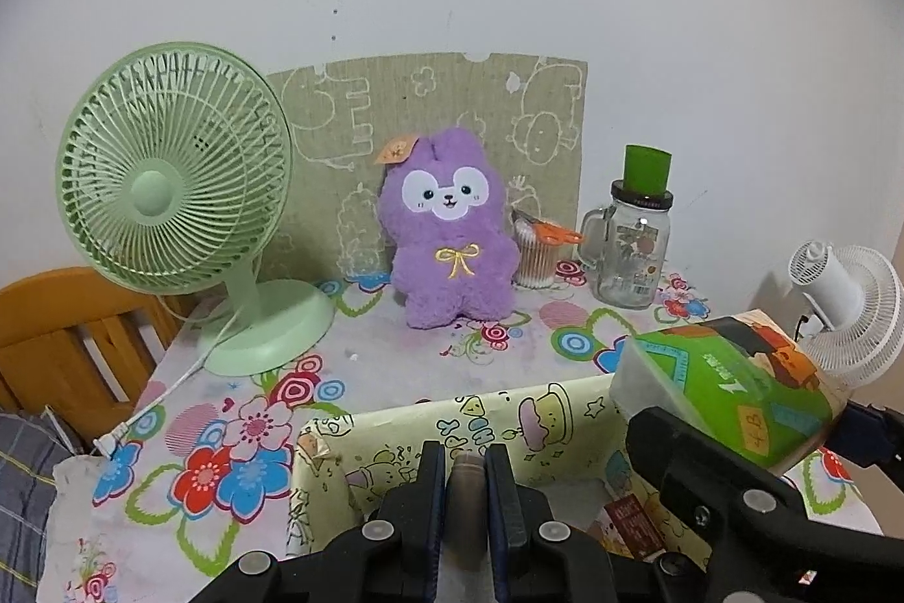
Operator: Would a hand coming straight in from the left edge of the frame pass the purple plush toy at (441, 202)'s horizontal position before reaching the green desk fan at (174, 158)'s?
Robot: no
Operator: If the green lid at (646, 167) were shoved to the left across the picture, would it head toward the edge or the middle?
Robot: the middle
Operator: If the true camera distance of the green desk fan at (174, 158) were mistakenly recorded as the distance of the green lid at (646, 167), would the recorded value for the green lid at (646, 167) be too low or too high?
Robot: too low
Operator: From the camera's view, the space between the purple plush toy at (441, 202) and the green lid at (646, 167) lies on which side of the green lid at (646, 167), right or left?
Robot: left
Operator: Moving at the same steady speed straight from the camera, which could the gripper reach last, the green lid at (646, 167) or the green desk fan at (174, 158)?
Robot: the green lid
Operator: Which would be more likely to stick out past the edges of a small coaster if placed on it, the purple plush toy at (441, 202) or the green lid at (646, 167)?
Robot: the purple plush toy
